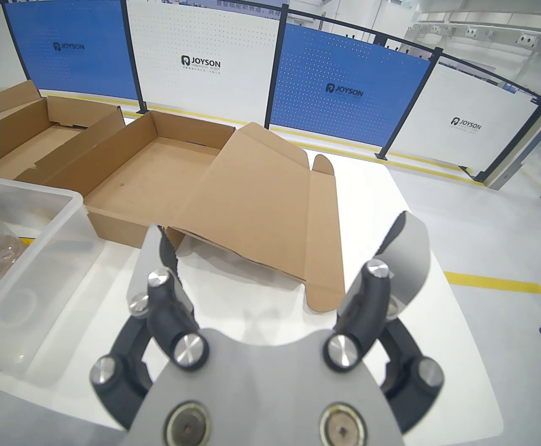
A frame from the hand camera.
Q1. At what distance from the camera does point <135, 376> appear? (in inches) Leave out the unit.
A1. 2.5

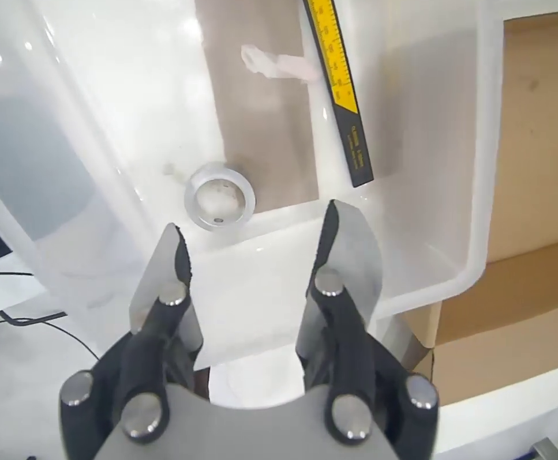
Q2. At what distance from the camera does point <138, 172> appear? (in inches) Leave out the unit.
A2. 7.3

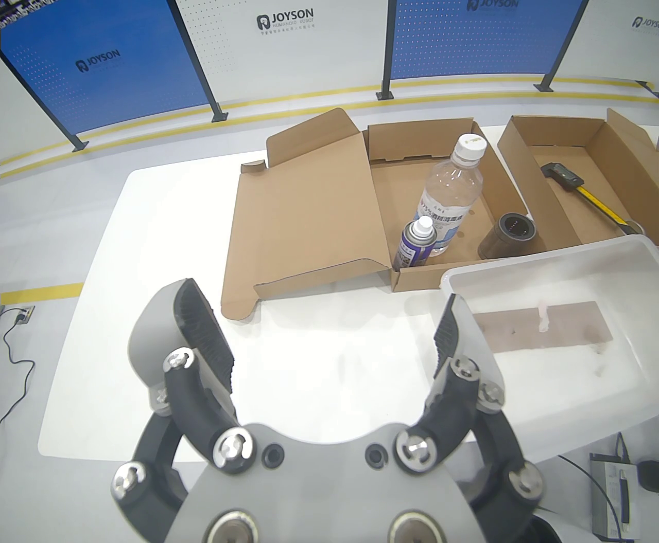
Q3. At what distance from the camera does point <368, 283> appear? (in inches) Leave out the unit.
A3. 15.5

